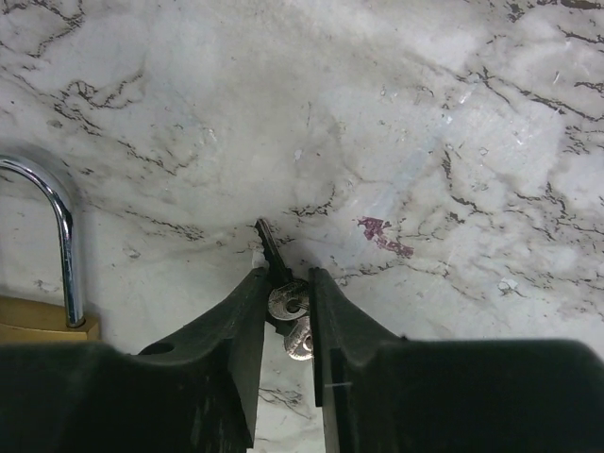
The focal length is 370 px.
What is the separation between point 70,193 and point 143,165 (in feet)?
0.110

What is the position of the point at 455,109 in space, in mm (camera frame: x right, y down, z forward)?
(51, -40, 123)

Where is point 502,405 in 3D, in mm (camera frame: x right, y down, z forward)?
(16, 14, 30)

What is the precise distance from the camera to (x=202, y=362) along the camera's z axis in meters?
0.063

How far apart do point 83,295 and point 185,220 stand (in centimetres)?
6.3

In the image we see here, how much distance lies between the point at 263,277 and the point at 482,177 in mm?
88

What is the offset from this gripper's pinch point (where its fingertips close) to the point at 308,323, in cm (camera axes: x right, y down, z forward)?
(0.7, 2.0, 0.7)

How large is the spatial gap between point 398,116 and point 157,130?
8.5cm

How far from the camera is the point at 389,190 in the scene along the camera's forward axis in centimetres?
13.6

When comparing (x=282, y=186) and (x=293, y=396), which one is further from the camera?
(x=293, y=396)

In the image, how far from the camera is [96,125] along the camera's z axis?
0.131 m

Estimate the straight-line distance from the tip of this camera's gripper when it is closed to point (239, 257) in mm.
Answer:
22

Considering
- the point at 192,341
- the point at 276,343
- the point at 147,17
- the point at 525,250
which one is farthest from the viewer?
the point at 276,343

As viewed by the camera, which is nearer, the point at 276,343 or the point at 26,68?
the point at 26,68

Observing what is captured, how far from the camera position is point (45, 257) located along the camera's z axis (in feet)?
0.506

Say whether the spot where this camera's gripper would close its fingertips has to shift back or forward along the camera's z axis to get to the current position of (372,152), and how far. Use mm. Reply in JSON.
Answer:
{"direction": "back", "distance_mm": 19}

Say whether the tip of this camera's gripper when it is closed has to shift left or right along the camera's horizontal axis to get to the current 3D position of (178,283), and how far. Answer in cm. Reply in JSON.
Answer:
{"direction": "left", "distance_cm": 4.7}

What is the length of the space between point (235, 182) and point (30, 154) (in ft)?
0.254

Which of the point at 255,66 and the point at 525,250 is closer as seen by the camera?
the point at 255,66

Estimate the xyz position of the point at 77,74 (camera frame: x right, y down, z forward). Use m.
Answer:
(-0.077, -0.053, 0.125)

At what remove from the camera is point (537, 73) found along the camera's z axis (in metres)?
0.118

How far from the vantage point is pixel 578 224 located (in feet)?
0.451

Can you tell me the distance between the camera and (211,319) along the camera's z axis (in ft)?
0.301

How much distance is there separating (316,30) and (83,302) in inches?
5.80

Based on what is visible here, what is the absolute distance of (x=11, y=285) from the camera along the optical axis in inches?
6.33

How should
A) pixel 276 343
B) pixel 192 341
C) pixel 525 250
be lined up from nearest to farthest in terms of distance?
pixel 192 341
pixel 525 250
pixel 276 343

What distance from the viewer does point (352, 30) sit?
4.55 inches
